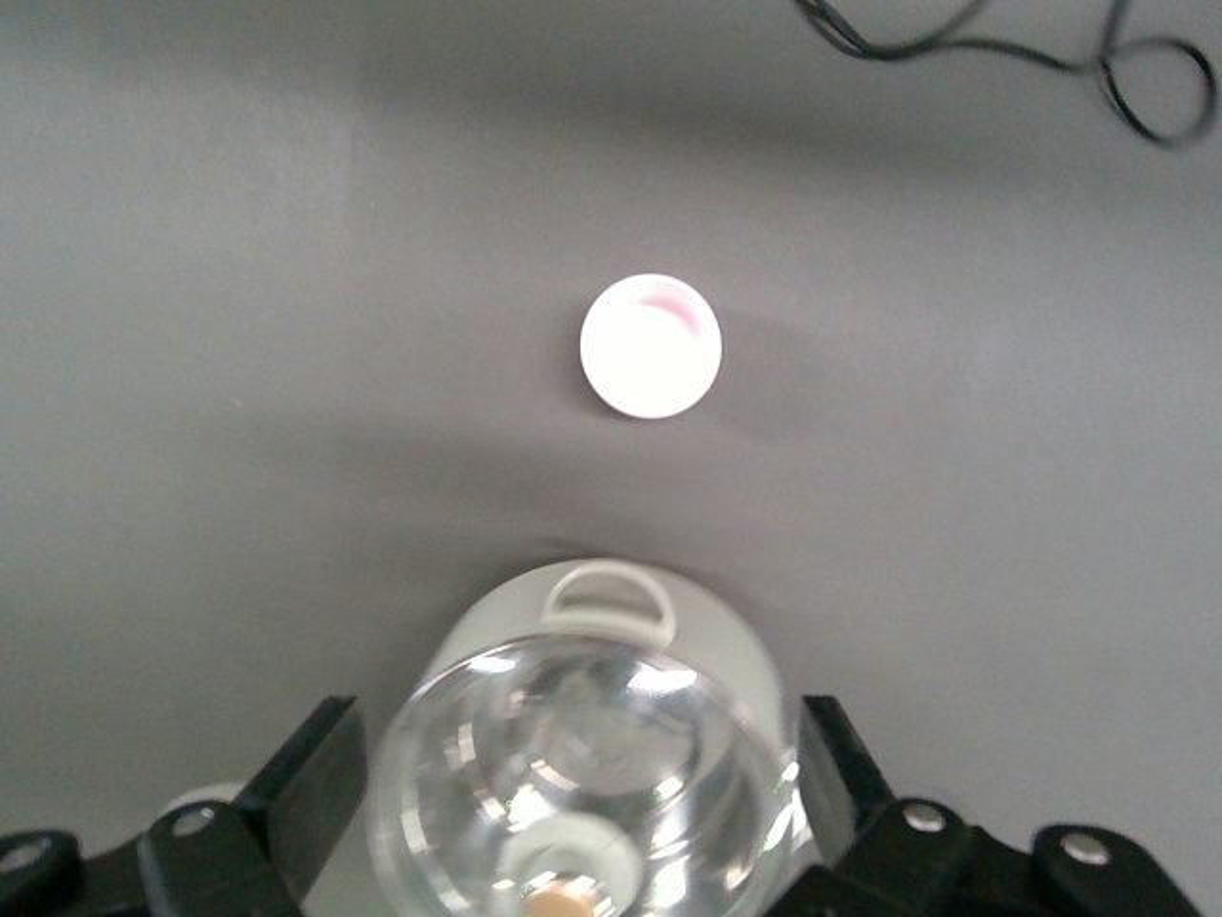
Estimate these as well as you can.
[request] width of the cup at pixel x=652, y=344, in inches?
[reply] 3.5
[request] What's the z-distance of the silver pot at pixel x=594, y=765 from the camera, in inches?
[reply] 20.7
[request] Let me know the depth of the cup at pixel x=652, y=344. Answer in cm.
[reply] 47.6
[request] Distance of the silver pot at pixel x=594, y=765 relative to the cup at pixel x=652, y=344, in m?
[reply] 0.298
